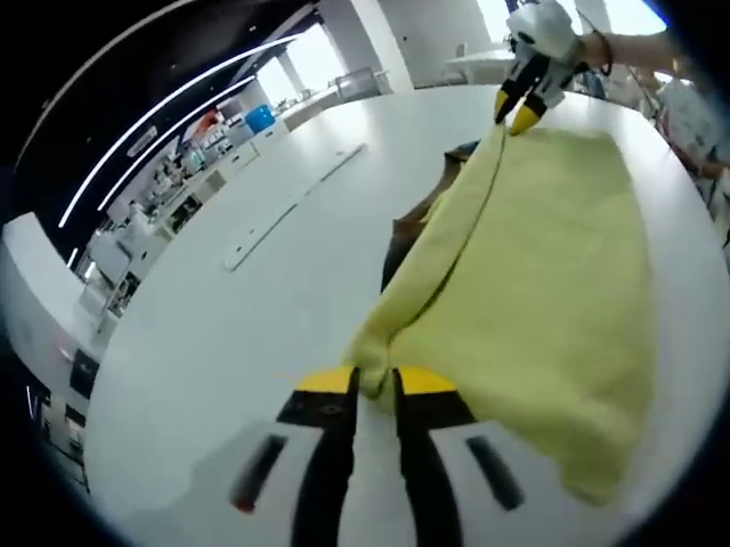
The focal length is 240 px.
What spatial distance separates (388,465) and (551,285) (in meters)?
0.138

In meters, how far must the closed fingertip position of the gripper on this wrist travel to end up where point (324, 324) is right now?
0.056

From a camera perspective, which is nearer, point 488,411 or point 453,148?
point 488,411

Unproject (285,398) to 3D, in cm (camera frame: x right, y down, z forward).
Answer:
(-5.9, 8.7, 13.9)

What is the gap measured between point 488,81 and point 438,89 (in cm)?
196.8

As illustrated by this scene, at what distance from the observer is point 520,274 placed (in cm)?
13.1

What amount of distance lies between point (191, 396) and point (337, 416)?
0.210 metres

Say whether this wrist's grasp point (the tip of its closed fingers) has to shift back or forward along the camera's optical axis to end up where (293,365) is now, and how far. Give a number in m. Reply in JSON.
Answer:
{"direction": "forward", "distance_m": 0.030}

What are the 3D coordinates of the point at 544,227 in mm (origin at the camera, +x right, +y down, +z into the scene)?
(127, -32, 145)

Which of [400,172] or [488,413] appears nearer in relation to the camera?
[488,413]

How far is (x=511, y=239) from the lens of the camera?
0.490 ft

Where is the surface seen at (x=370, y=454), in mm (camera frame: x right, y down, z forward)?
(-2, 98, 101)

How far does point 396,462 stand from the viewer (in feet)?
0.308

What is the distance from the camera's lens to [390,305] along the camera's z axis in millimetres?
135

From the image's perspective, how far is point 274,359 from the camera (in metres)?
0.163

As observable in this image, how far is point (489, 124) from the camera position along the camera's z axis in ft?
0.934

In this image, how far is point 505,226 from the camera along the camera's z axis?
15.8cm

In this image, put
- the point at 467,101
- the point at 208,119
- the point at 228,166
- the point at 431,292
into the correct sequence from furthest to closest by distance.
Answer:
1. the point at 208,119
2. the point at 228,166
3. the point at 467,101
4. the point at 431,292

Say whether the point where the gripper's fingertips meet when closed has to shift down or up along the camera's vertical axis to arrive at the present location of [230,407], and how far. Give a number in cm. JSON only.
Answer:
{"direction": "down", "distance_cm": 6.0}

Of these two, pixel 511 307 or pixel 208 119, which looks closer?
pixel 511 307

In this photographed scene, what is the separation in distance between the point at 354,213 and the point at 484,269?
14.7 centimetres

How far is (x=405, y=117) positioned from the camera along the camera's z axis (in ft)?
1.370

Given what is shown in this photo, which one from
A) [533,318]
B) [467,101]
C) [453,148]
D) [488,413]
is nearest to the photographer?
[488,413]

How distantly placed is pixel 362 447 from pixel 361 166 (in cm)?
32.0

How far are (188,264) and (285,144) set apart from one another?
1.671 feet

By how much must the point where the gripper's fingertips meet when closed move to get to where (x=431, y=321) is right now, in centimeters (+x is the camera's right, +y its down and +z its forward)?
(3.6, -2.1, 0.8)

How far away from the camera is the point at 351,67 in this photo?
10.798 ft
